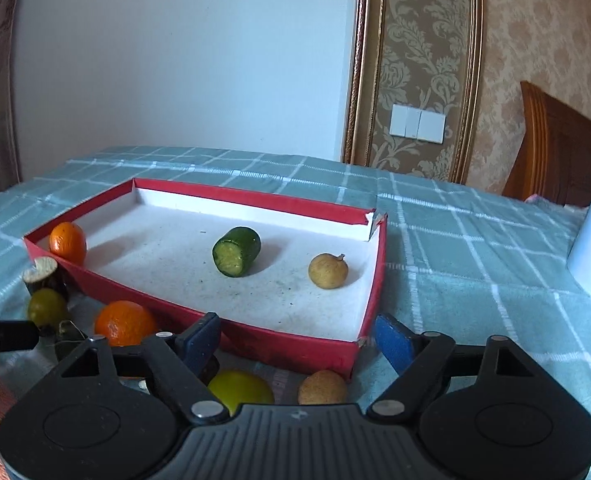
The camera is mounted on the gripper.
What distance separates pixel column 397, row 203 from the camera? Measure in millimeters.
435 mm

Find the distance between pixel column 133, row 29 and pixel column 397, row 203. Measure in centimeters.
91.2 cm

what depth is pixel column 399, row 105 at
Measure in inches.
29.7 in

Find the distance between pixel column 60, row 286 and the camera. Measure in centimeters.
18.8 cm

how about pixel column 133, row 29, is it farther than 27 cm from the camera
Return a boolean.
true

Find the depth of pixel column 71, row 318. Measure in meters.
0.171 m

